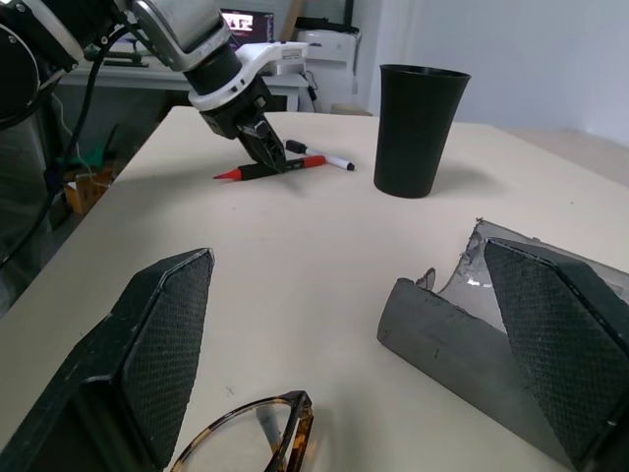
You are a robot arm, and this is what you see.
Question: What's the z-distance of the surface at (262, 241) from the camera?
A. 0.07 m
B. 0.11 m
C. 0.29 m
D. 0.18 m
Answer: C. 0.29 m

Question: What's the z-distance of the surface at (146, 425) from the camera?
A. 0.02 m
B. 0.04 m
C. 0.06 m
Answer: C. 0.06 m

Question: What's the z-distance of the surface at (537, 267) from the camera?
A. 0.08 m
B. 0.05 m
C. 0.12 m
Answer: A. 0.08 m

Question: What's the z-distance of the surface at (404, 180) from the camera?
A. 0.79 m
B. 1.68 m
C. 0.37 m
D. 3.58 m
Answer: C. 0.37 m

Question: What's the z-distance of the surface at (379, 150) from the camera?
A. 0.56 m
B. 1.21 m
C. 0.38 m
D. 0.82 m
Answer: C. 0.38 m

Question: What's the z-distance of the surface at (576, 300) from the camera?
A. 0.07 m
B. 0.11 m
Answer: A. 0.07 m

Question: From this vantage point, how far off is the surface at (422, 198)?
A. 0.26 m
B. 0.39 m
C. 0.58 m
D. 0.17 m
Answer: B. 0.39 m

